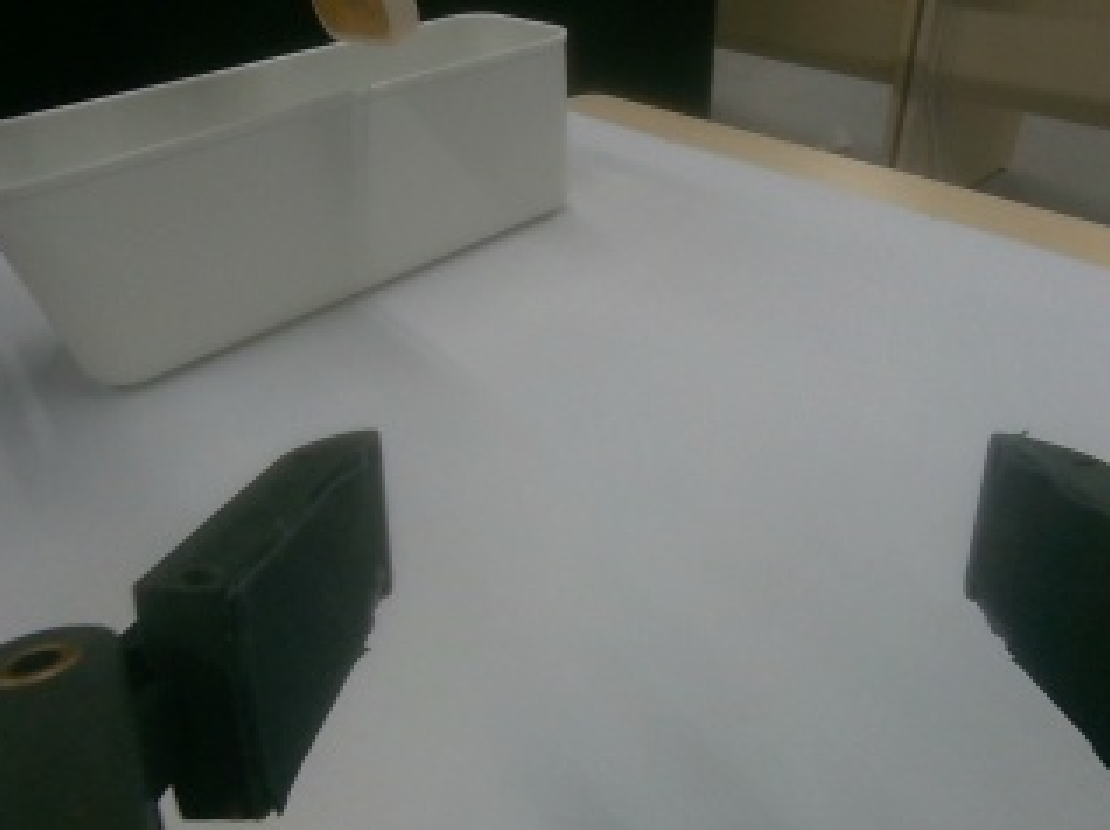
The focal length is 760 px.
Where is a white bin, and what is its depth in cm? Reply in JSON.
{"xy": [194, 204], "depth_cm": 30.7}
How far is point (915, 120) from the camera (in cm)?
178.1
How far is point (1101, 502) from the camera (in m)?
0.080
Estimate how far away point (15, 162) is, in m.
0.339
